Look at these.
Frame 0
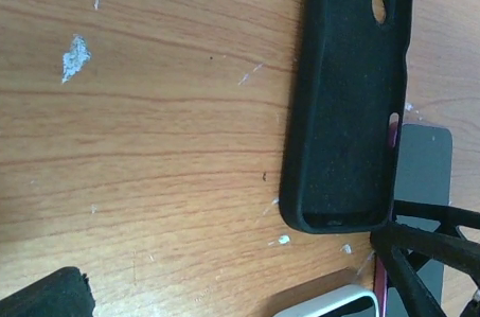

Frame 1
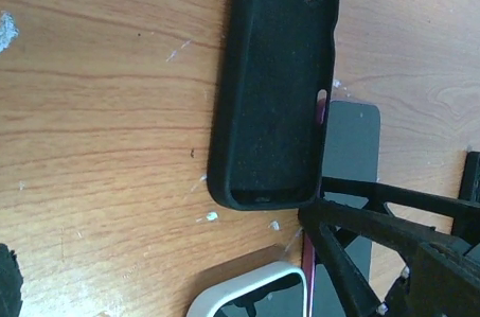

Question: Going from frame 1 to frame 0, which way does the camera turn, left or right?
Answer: left

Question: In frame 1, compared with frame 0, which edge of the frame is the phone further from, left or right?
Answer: right

